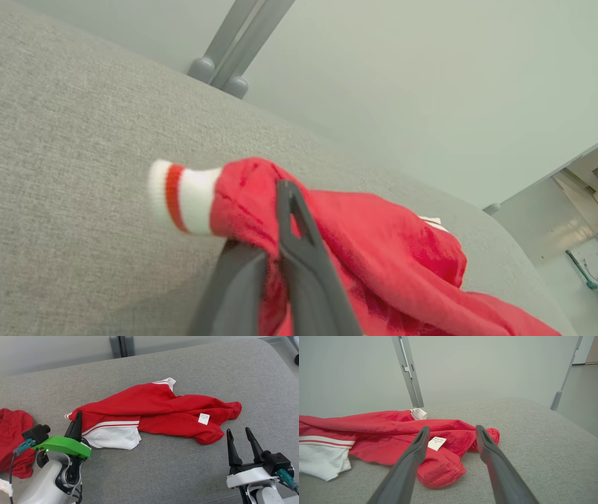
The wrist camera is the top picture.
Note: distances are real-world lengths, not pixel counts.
How far apart, point to point, are pixel 568,302 and pixel 126,310?
2281 mm
Is pixel 341,32 more than 300 mm from where the picture was taken? (Y/N)
Y
Note to self: check how much farther pixel 306,36 is from the camera than pixel 332,150.
218 mm
From where this photo was taken, how far away is pixel 568,302?
1854 mm
